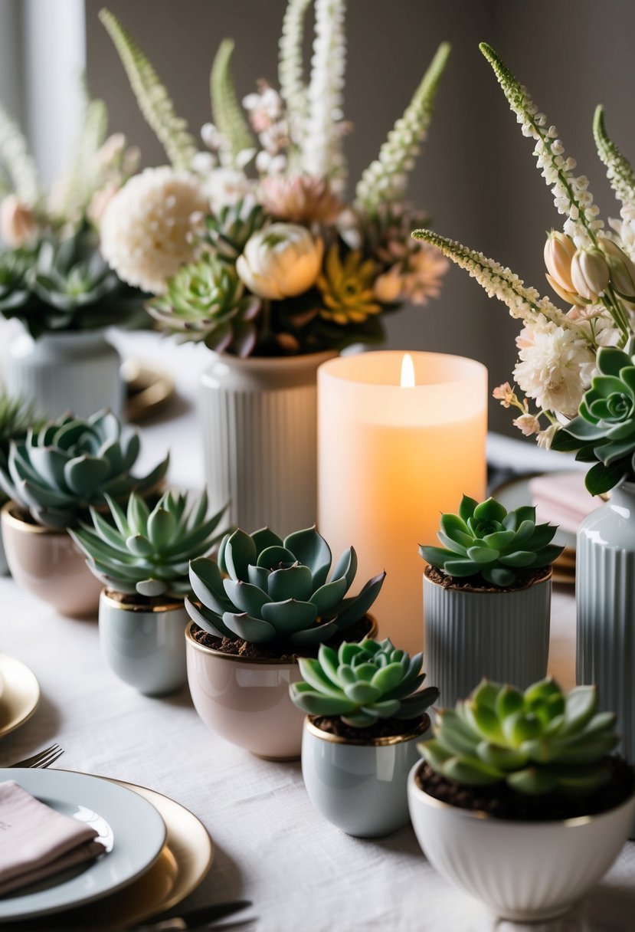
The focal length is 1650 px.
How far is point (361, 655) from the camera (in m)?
0.900
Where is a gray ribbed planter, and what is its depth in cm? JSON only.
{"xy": [609, 608], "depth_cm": 90.2}
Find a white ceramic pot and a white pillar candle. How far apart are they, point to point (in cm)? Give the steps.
White ceramic pot: pixel (263, 438), depth ~ 124.2 cm
White pillar candle: pixel (398, 465), depth ~ 107.5 cm
Gap in the image plane ~ 9.6 cm
Depth gap = 124.2 - 107.5 = 16.7 cm
Total distance = sqrt(gap in the image plane**2 + depth gap**2) = sqrt(9.6**2 + 16.7**2) = 19.3 cm
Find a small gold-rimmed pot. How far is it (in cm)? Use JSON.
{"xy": [249, 697], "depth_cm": 95.2}
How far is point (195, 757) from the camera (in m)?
1.003
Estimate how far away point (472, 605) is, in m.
0.946
